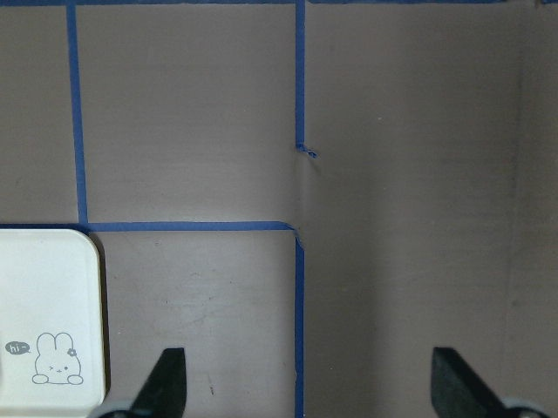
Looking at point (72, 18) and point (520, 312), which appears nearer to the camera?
point (72, 18)

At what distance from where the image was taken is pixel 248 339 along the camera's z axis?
46.6 cm

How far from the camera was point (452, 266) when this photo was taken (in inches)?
17.95

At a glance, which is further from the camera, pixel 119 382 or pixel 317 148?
pixel 119 382

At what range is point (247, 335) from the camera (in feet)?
1.527

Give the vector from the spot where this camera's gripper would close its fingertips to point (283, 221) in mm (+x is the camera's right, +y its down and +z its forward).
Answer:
(-9, -45, 289)

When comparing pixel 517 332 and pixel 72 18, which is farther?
pixel 517 332

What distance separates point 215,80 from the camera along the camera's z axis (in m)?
0.432

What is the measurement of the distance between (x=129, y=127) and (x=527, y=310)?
49.1cm

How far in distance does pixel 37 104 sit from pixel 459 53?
1.496 ft

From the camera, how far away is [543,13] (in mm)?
425

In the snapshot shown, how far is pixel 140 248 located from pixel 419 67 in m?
0.363

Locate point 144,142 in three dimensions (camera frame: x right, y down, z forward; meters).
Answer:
(-0.149, -0.074, 0.440)

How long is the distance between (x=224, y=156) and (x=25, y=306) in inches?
11.21

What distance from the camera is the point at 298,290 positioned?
0.459 metres

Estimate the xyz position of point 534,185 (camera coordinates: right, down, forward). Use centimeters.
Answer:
(28.0, -2.8, 44.5)

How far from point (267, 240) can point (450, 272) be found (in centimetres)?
21.0

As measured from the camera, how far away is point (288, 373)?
471 millimetres

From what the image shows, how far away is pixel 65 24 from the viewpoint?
425 mm

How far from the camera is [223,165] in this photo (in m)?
0.442

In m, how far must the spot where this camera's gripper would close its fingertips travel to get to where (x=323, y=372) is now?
0.339

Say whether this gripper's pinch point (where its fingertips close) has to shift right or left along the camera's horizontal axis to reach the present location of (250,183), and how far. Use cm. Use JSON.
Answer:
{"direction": "left", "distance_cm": 4.6}

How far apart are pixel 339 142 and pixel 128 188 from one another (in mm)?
237

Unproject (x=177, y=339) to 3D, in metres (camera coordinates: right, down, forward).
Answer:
(-0.119, 0.148, 0.466)

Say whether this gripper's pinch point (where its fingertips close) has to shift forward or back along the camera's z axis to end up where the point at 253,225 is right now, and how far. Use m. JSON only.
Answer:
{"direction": "forward", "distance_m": 0.290}
